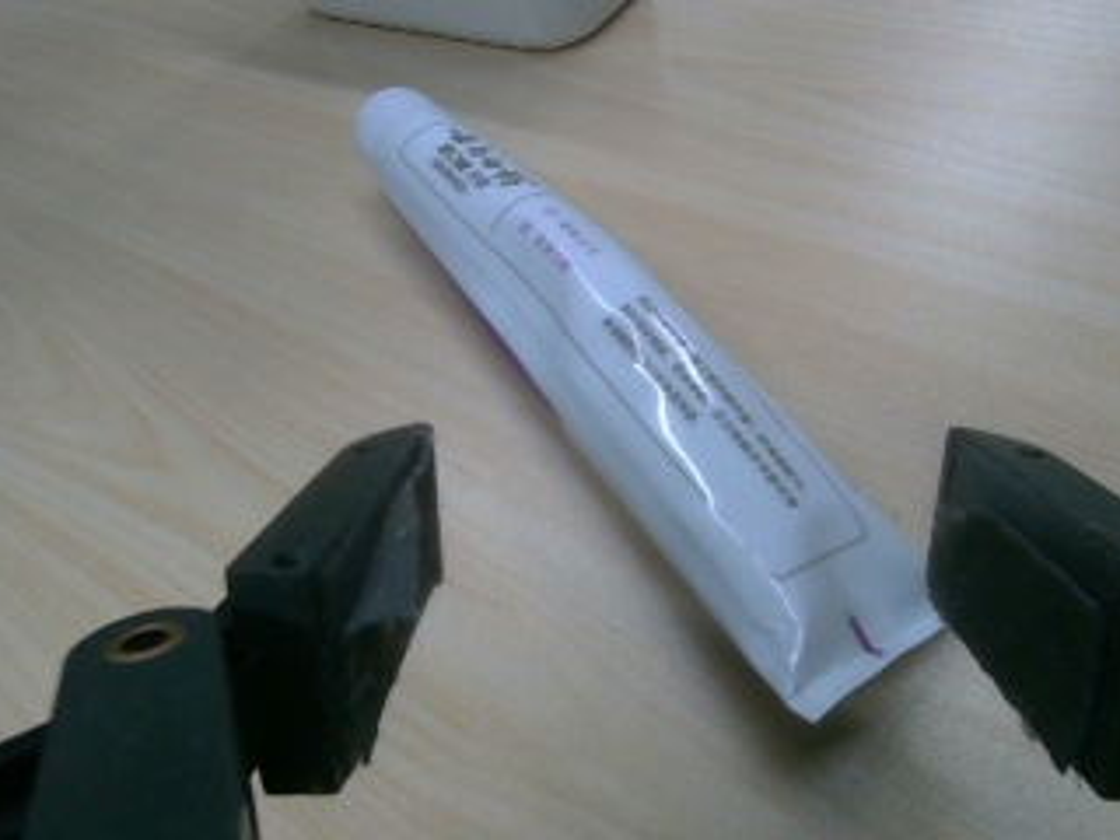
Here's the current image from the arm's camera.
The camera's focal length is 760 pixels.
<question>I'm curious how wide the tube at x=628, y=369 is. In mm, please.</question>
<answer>Best guess: 31 mm.</answer>
